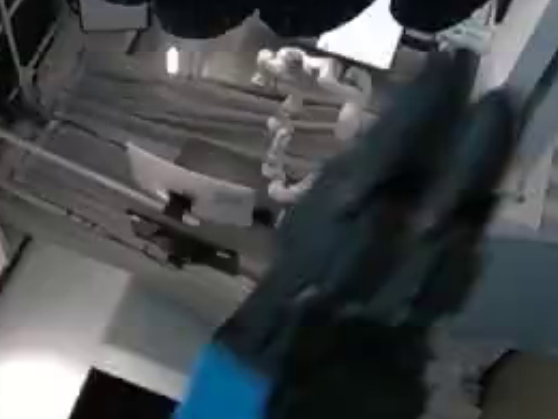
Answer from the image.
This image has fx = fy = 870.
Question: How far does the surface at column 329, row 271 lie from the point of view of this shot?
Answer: 202 mm

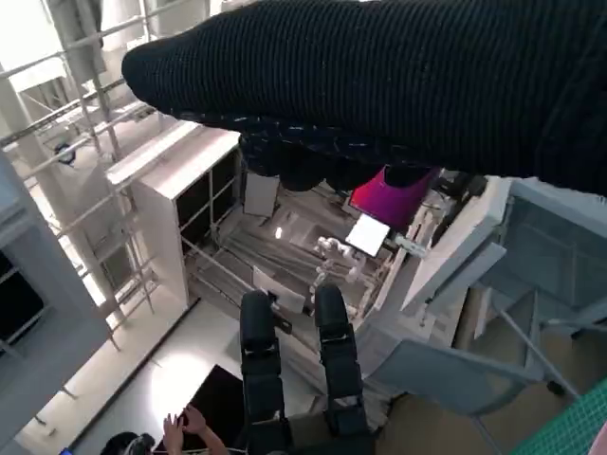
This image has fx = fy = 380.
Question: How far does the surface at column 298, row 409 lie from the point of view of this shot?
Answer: 4067 mm

